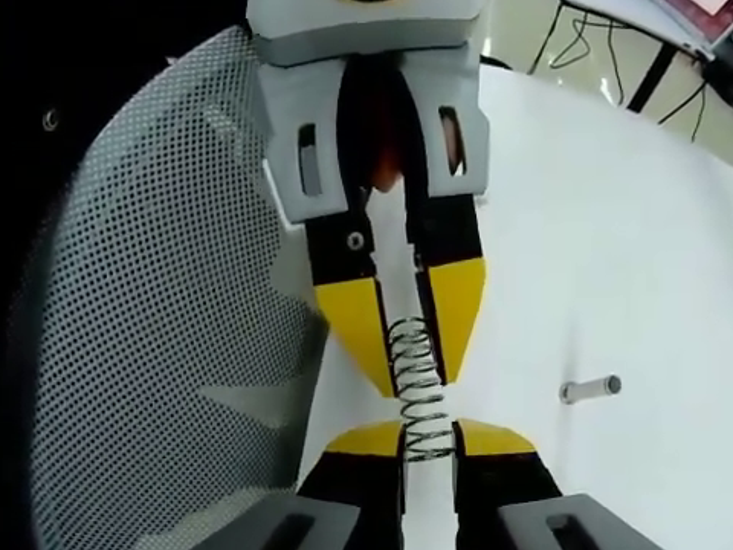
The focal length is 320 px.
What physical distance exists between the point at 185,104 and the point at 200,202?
5.6 centimetres

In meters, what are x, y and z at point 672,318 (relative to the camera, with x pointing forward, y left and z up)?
(0.195, -0.277, -0.039)

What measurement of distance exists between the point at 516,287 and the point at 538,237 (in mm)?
54

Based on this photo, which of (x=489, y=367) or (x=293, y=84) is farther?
(x=489, y=367)

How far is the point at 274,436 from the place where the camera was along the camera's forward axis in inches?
8.34

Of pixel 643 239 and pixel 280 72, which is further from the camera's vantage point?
pixel 643 239

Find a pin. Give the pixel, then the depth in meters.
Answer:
(590, 387), 0.153 meters

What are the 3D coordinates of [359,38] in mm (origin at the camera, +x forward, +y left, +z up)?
(83, 5, 75)

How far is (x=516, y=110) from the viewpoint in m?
0.31

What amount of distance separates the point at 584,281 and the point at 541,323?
0.06m

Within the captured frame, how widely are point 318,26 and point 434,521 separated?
0.26 m

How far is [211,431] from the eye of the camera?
178 mm

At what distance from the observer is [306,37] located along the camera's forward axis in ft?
0.26

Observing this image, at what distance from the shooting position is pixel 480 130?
101 millimetres

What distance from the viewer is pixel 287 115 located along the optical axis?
3.93 inches

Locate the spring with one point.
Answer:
(420, 376)

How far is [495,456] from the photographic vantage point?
0.07 m

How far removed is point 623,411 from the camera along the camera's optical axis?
17.3cm

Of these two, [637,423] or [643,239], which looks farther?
[643,239]
